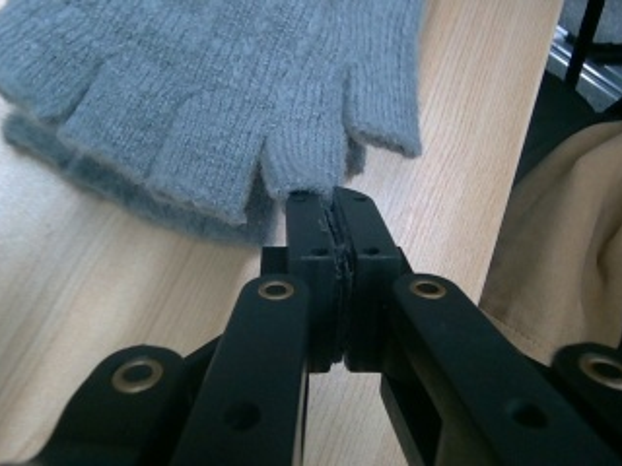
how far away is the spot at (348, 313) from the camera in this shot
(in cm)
8.5 cm
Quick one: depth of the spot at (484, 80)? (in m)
0.194 m
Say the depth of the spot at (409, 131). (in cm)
12.2 cm
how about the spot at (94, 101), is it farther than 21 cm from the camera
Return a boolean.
False
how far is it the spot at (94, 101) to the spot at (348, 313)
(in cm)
7.7 cm
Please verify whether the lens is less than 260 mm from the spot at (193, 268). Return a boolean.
True
